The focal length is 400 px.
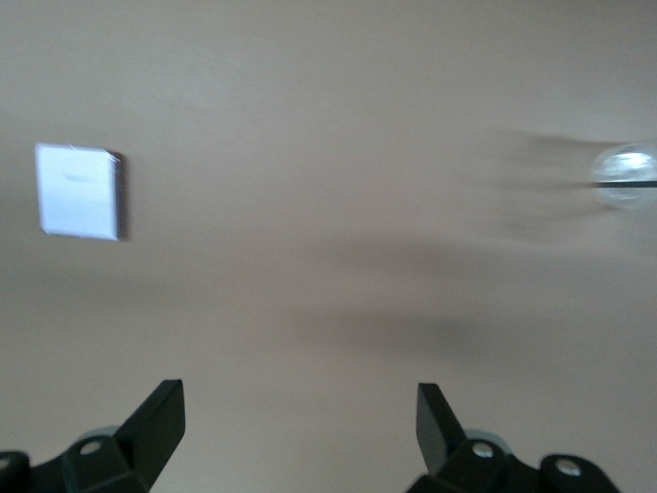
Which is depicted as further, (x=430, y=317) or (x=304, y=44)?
(x=430, y=317)

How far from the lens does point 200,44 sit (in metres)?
0.364

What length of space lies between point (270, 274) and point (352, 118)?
173 millimetres

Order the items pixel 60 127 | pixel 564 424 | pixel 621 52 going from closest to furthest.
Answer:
pixel 621 52
pixel 60 127
pixel 564 424

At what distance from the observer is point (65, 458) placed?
0.103 meters

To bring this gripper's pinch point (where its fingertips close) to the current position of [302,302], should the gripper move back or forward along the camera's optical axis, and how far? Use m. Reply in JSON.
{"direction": "forward", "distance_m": 0.246}

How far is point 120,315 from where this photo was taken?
0.418m

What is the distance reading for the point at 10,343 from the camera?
0.427 metres

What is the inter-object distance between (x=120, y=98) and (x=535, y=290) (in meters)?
0.449

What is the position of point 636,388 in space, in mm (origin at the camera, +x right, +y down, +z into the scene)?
(327, 150, 420)

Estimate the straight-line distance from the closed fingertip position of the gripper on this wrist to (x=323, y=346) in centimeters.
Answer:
25.9

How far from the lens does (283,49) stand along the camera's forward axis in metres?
0.363

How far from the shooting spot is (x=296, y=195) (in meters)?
0.389

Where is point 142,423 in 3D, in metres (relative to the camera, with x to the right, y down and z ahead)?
(-0.057, 0.053, 0.118)

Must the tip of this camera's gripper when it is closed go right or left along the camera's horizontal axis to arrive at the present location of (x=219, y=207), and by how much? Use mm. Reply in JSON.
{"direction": "left", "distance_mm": 100}

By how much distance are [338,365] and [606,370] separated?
0.932 feet

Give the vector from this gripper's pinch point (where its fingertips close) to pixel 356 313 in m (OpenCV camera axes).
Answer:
(0.037, 0.008, 0.247)

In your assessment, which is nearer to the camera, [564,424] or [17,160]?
[17,160]

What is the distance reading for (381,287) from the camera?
40.5 cm

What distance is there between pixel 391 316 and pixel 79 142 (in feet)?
1.163

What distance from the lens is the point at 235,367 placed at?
0.426m

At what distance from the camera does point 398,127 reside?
37.4 cm

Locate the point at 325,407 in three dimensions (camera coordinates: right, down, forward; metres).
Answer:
(-0.006, 0.174, 0.433)

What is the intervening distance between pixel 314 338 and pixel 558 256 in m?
0.261

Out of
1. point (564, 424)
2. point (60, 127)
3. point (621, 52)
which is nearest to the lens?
point (621, 52)

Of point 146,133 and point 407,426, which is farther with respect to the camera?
point 407,426

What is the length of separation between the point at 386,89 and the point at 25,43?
0.340m
